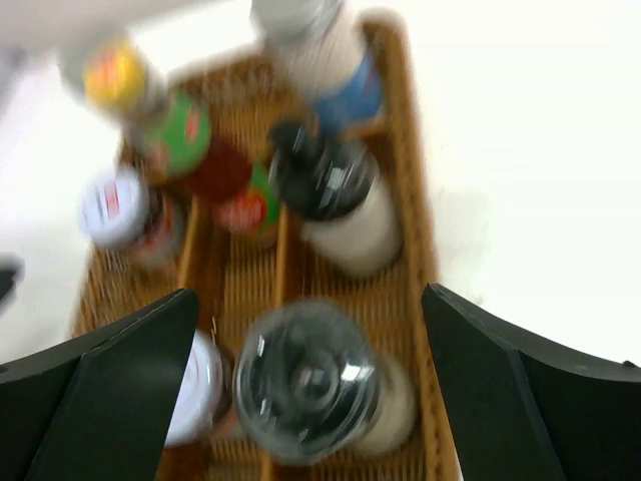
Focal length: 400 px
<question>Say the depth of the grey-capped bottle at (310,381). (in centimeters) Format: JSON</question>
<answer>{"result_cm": 15.7}</answer>
